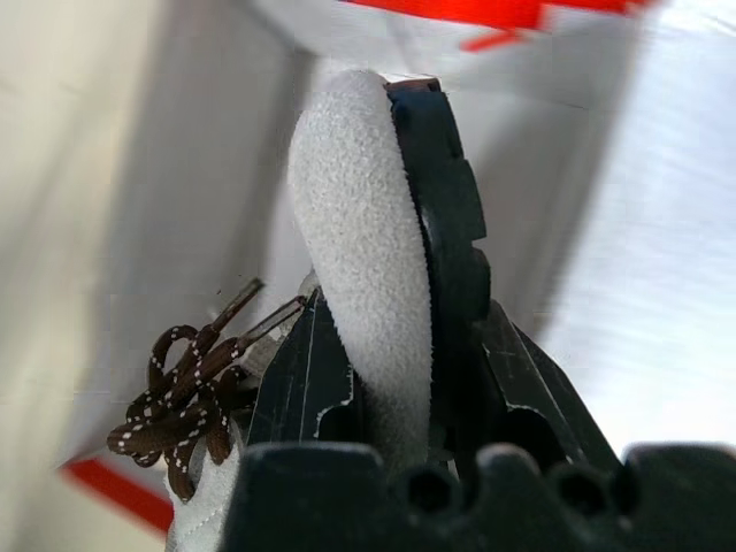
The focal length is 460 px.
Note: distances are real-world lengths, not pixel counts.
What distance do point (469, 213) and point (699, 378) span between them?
14.5 cm

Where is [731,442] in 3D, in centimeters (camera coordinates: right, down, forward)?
(13.1, 6.0, 15.8)

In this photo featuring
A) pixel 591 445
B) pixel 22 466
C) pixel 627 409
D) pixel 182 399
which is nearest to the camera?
pixel 591 445

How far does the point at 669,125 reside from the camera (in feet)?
0.525

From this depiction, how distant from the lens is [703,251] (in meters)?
0.155

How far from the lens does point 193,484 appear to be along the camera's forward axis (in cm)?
12.9

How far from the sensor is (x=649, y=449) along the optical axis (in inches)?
2.39

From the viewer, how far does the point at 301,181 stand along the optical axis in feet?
0.222

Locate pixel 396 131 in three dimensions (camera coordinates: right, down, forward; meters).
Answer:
(0.005, -0.022, 0.071)

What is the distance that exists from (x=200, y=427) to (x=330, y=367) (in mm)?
77

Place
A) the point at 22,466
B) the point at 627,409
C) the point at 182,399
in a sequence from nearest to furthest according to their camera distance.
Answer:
the point at 182,399 < the point at 627,409 < the point at 22,466

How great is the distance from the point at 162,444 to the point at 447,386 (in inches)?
3.60

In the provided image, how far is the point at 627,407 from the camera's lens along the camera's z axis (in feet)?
0.540

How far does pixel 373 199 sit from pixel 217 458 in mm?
94

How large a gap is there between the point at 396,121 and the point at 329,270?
2.6 centimetres

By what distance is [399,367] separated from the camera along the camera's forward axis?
64mm

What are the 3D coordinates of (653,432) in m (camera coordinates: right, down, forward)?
(0.107, 0.059, 0.164)

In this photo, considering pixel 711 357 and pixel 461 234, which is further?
pixel 711 357

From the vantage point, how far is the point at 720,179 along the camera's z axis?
154 mm

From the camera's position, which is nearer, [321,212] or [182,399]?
[321,212]

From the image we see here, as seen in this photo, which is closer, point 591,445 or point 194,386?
point 591,445

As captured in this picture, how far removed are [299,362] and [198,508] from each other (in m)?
0.086

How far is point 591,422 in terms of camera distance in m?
0.062
